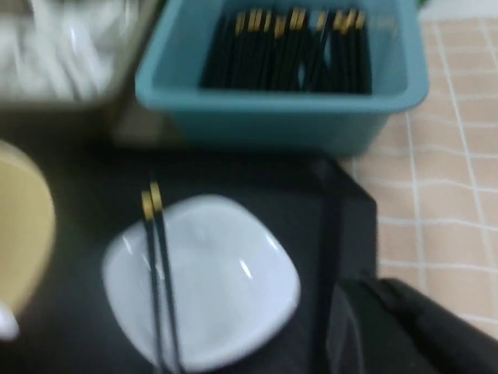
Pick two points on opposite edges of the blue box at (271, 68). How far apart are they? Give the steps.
Real size ≈ 22.9 cm
Edge pixels: (140, 68), (426, 68)
Size in the image = 426 - 140 = 286 px
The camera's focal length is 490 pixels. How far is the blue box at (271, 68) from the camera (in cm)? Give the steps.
Distance from the camera = focal length × real size / size in the image = 490 × 22.9 / 286 = 39.2 cm
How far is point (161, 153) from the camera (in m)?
0.465
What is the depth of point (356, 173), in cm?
43.7
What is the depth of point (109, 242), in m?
0.413
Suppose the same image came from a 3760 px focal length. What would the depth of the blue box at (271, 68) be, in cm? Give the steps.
Distance from the camera = focal length × real size / size in the image = 3760 × 22.9 / 286 = 301.1 cm
